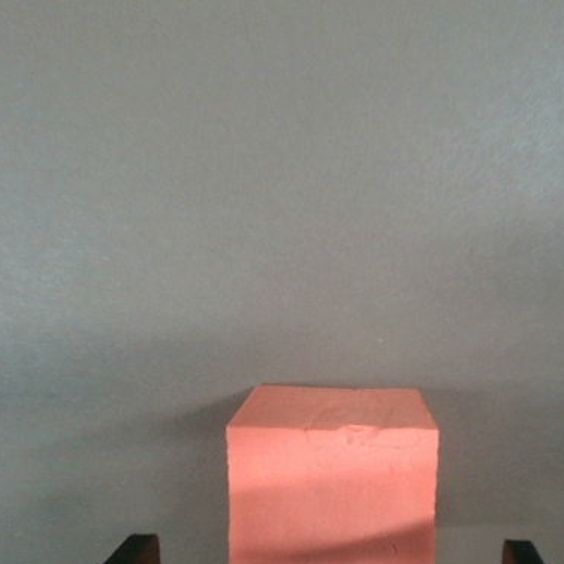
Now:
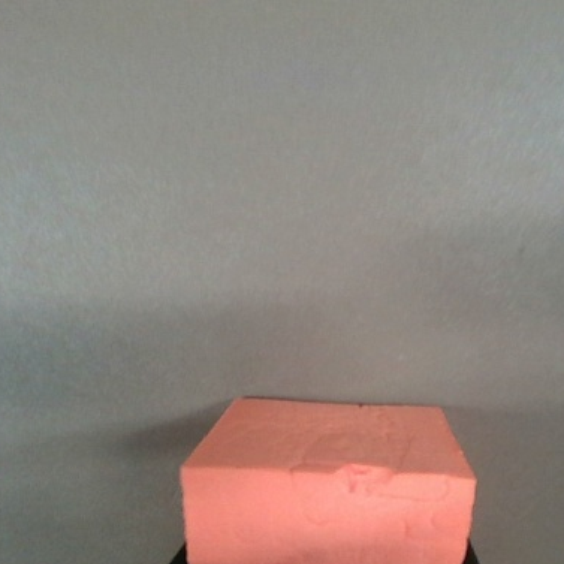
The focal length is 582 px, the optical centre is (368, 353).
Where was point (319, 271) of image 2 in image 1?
[312, 276]
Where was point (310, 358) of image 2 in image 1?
[309, 345]
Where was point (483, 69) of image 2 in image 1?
[433, 111]
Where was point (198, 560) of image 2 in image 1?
[237, 493]
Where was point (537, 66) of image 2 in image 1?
[475, 106]
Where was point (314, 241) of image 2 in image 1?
[307, 252]
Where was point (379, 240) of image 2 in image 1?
[358, 248]
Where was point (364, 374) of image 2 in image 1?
[352, 356]
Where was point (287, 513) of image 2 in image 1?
[297, 456]
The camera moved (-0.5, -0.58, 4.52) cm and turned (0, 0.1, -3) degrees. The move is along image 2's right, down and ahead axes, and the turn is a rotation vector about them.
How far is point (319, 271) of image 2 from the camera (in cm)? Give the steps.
Same point in image 1: (312, 276)
Lens distortion: small
Without the rotation = (312, 276) rotated by (0, -0.1, 3) degrees = (315, 273)
Disparity in x = 315 - 319 = -4 px, too small to triangulate
Depth by eye: about 17.1 cm
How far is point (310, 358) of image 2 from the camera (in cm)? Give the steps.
Same point in image 1: (309, 345)
Lens distortion: small
Without the rotation = (309, 345) rotated by (0, -0.1, 3) degrees = (308, 342)
Disparity in y = 342 - 358 = -16 px
Pixels from centre = 342 - 353 = -11 px
Depth = (focal length * move down - pixels from centre * move ahead) / disparity = (582 * (-0.58) - (-11) * 4.52) / (-16) = (-337.56 - (-49.72)) / (-16) = -287.84 / (-16) = 18.0 cm
